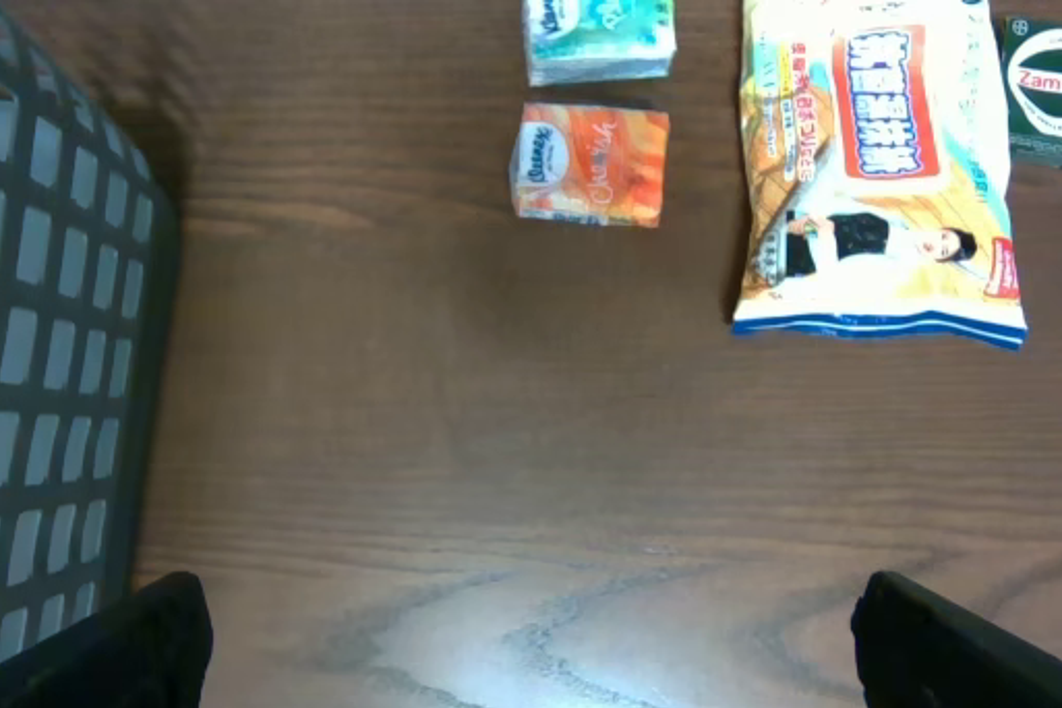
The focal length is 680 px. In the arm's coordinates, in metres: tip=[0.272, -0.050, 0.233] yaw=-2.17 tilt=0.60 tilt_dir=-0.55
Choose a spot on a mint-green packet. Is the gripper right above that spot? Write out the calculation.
Mint-green packet: at (599, 40)
Spot straight below the gripper: (536, 510)
Error right in the picture: about 0.029 m
Error up in the picture: about 0.229 m
Picture right, in the arm's axes = (cos(yaw), sin(yaw)) = (cos(-2.17), sin(-2.17)) = (-0.564, -0.826)
Picture up, in the arm's axes = (-sin(yaw), cos(yaw)) = (0.826, -0.564)
Move = error right * picture right + error up * picture up = 0.029 * (-0.564, -0.826) + 0.229 * (0.826, -0.564) = (0.173, -0.153) m
New position = tip + move = (0.272, -0.050) + (0.173, -0.153) = (0.445, -0.203) m
Length of the move = sqrt(0.173^2 + (-0.153)^2) = 0.231 m
Lined up (within 0.02 m)? 0.231 >= 0.02, so no
